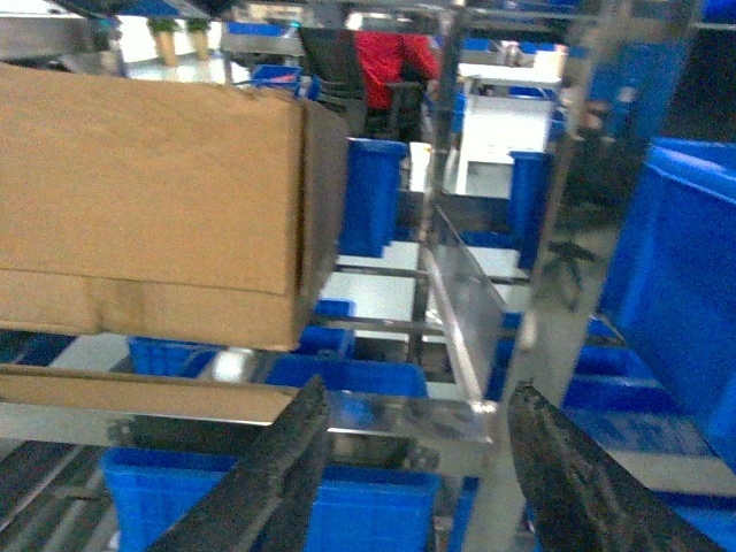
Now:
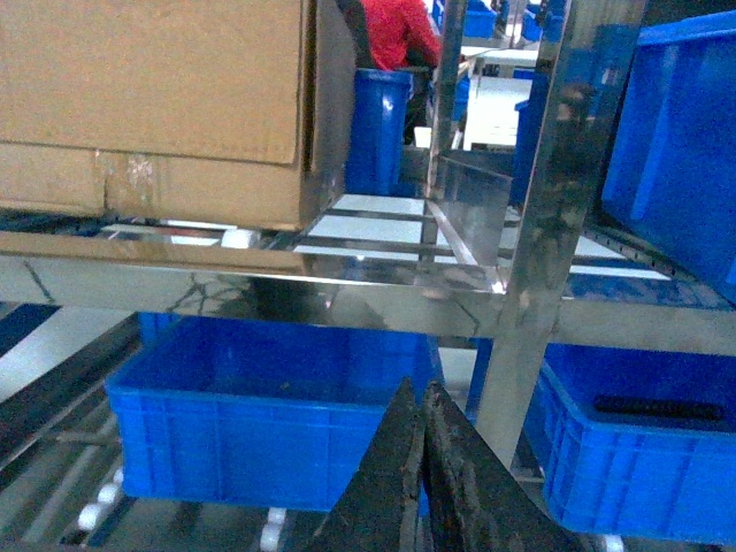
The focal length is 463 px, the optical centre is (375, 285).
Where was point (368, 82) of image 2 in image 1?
[362, 153]
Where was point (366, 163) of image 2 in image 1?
[362, 227]
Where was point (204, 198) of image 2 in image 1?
[196, 322]
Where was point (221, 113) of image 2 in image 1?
[213, 247]
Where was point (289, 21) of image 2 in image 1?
[281, 165]
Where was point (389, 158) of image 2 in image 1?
[383, 221]
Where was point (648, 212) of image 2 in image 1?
[636, 320]
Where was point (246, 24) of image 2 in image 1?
[239, 168]
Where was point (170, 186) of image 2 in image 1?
[163, 311]
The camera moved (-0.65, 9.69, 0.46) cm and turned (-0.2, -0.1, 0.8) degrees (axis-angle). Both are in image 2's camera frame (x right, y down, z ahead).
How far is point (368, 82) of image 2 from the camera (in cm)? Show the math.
In image 1: (362, 153)
Lens distortion: small
Corrected for the turn = (362, 153) rotated by (0.2, 0.1, -0.8) degrees = (361, 151)
Disparity in y = 151 - 82 = 69 px
Pixels from centre = 151 - 285 = -134 px
Depth = (focal length * move down - pixels from centre * move ahead) / disparity = (463 * 9.69 - (-134) * 0.46) / 69 = (4486.47 - (-61.64)) / 69 = 4548.11 / 69 = 65.9 cm
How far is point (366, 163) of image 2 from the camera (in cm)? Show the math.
In image 1: (362, 227)
Lens distortion: small
Corrected for the turn = (362, 227) rotated by (0.2, 0.1, -0.8) degrees = (362, 226)
Disparity in y = 226 - 163 = 63 px
Pixels from centre = 226 - 285 = -59 px
Depth = (focal length * move down - pixels from centre * move ahead) / disparity = (463 * 9.69 - (-59) * 0.46) / 63 = (4486.47 - (-27.14)) / 63 = 4513.61 / 63 = 71.6 cm
